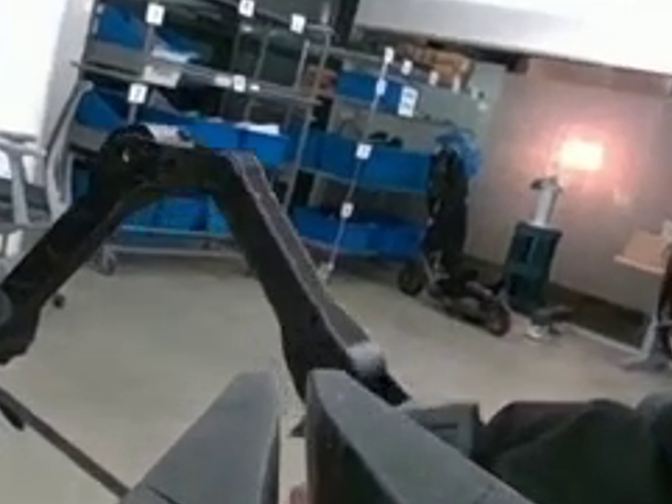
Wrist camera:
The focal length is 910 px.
Where along the depth axis is the spot at x=82, y=419, counting from the camera in m? Number only.

3.1

For the spot at x=614, y=302 and the spot at x=444, y=502, which is farther from the camera?

spot at x=614, y=302

i need the depth for the spot at x=355, y=9
(Unit: m) Number only.

5.7

please estimate depth for the spot at x=363, y=154
(Unit: m) Number only.

5.5

Along the viewing direction, how far away is the spot at x=480, y=40 in m? Number only.

5.5

From the camera, how far is the spot at x=232, y=419 in m? Number only.

0.1

